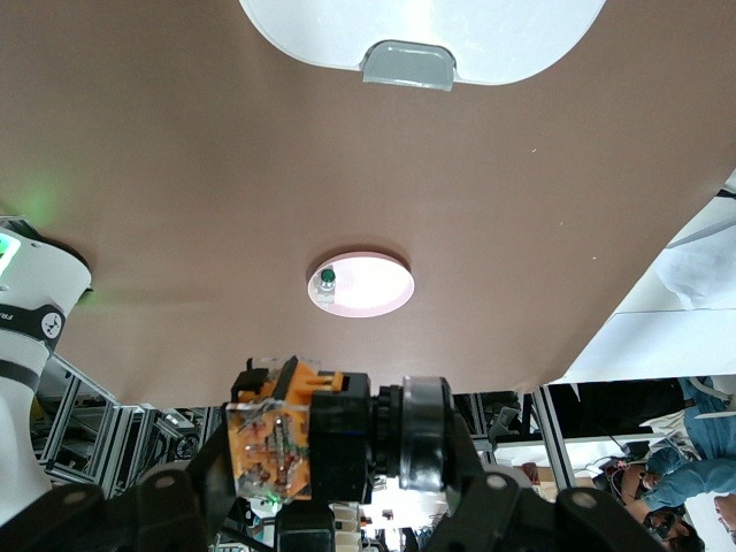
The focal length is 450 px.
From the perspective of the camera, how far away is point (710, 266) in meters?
0.772

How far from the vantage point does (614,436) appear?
1841 mm

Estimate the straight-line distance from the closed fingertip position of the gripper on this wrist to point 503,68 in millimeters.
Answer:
273

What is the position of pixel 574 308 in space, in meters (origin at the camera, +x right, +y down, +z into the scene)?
(0.400, 0.055, 0.877)

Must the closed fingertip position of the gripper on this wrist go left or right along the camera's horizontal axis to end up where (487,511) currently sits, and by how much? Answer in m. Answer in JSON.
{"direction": "right", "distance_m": 0.036}

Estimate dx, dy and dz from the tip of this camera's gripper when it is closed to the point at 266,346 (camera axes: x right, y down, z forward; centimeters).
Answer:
(-21.4, 7.8, 78.4)

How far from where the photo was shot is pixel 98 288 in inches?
29.40

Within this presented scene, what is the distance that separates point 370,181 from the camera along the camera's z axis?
1.921ft

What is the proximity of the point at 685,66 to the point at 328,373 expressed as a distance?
545 millimetres

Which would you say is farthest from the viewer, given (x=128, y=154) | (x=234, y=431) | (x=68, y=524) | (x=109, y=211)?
(x=109, y=211)

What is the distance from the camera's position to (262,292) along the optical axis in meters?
0.781

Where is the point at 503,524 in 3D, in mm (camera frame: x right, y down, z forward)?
(28, 52, 94)

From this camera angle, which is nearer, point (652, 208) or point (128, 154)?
point (128, 154)

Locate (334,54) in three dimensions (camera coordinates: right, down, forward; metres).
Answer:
(-0.025, -0.150, 0.294)

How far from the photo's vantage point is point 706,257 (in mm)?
755

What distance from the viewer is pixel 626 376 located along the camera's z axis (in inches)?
48.14

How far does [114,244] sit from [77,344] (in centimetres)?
37.0

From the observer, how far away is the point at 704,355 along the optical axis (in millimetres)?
1133

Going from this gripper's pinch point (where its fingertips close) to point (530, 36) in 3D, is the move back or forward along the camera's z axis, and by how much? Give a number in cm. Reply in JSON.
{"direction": "forward", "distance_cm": 12.6}

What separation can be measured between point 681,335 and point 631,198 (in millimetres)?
586

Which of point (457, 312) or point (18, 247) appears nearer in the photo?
point (18, 247)

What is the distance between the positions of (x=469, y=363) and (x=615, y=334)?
33.6 centimetres

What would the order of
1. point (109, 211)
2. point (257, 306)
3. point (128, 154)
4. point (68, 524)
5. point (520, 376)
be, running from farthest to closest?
point (520, 376) → point (257, 306) → point (109, 211) → point (128, 154) → point (68, 524)

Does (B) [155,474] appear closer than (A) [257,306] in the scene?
Yes

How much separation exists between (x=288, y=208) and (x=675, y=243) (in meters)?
0.640

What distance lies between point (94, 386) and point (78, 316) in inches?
13.81

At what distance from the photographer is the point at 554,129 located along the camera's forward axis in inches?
20.90
